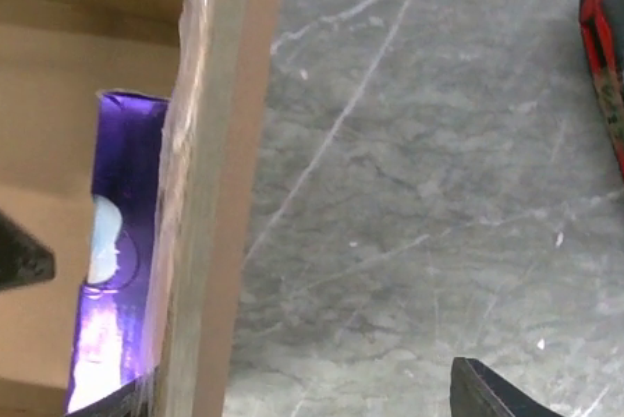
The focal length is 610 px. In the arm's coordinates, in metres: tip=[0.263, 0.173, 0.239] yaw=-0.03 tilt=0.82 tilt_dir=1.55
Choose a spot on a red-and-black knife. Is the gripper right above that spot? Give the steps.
Red-and-black knife: at (610, 31)
Going straight down, the gripper lands at: (348, 306)
Gap right in the image ≈ 0.148 m
Gap up in the image ≈ 0.156 m
Image right, in the arm's axes = (cos(yaw), sin(yaw)) = (cos(-0.03), sin(-0.03)) = (1.000, -0.030)
Image up, in the arm's axes = (-sin(yaw), cos(yaw)) = (0.030, 1.000)
Move = gap right * image right + gap up * image up = 0.148 * (1.000, -0.030) + 0.156 * (0.030, 1.000) = (0.153, 0.152) m
New position = tip + move = (0.263, 0.173) + (0.153, 0.152) = (0.416, 0.325) m
Distance to move = sqrt(0.153^2 + 0.152^2) = 0.216 m
Lined up (within 0.02 m)? 0.216 >= 0.02, so no
